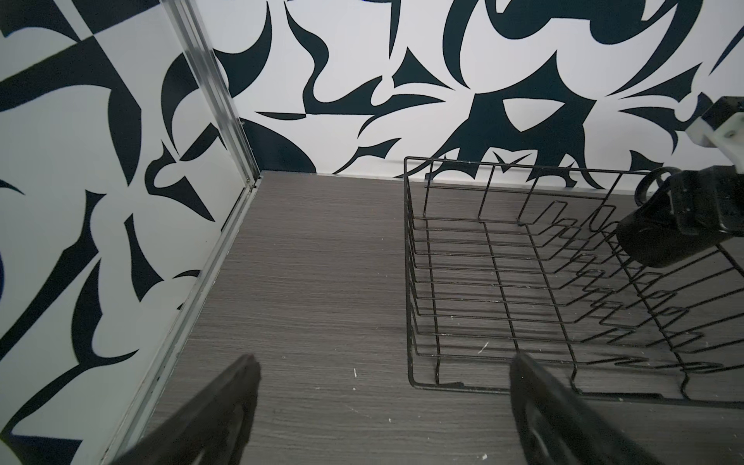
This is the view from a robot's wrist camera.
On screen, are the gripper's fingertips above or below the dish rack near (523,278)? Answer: The gripper's fingertips appear below the dish rack near (523,278) in the camera image.
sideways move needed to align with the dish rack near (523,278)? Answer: Around 0.247 meters to the right.
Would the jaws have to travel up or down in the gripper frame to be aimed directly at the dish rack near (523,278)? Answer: Shift down.
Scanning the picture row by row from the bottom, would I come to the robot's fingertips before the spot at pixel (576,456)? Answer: No.
